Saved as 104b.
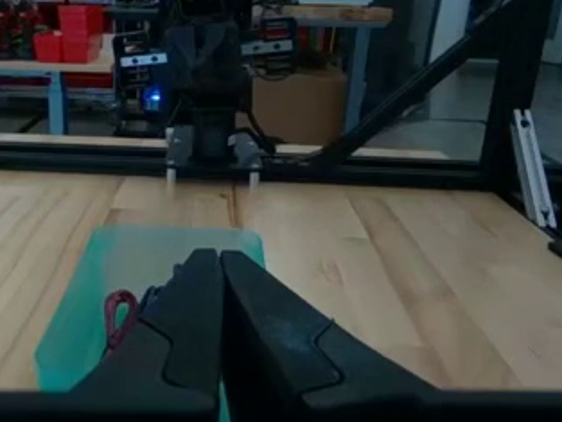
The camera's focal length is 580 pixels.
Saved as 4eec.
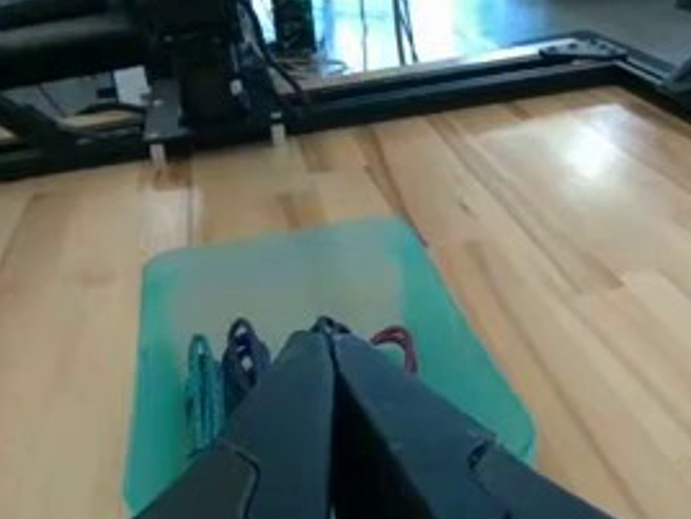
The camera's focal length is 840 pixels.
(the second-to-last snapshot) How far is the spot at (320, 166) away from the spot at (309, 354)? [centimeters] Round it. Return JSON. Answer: {"result_cm": 73}
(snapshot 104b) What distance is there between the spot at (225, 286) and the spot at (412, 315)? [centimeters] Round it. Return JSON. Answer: {"result_cm": 43}
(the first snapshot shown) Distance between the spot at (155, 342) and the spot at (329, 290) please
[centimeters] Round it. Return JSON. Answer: {"result_cm": 46}
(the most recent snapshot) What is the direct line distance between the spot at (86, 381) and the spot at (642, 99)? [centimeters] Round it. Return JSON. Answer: {"result_cm": 53}
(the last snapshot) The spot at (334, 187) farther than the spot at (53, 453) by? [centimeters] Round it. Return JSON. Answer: {"result_cm": 26}
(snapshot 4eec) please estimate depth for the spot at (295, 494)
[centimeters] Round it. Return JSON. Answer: {"result_cm": 7}
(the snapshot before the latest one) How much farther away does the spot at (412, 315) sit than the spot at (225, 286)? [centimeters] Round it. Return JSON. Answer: {"result_cm": 41}
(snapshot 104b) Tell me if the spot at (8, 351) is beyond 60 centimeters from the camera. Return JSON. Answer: {"result": false}
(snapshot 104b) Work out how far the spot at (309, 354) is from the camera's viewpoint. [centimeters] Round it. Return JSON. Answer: {"result_cm": 7}
